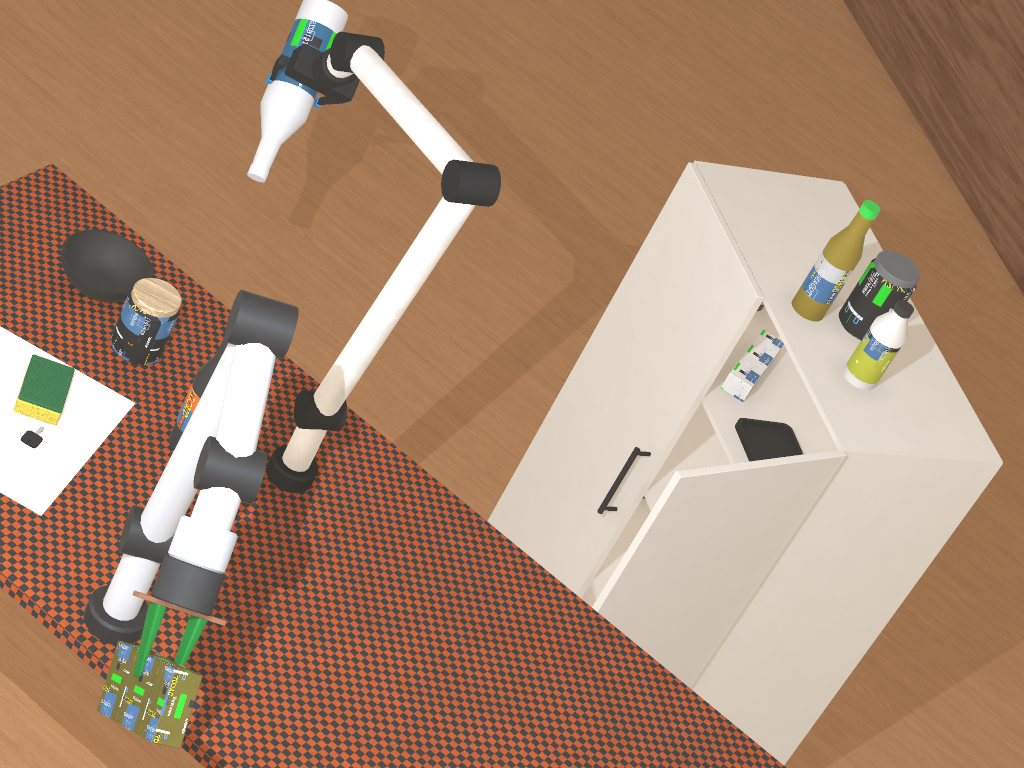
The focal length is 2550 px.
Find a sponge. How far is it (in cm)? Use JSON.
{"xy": [44, 390], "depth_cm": 376.4}
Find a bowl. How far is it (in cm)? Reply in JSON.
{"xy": [104, 264], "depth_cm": 407.1}
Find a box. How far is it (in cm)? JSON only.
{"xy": [149, 696], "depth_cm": 302.8}
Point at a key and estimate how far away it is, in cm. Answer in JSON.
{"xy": [32, 438], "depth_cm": 372.3}
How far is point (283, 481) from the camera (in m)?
3.85
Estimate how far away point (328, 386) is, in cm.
373.8
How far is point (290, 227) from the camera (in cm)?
552.3
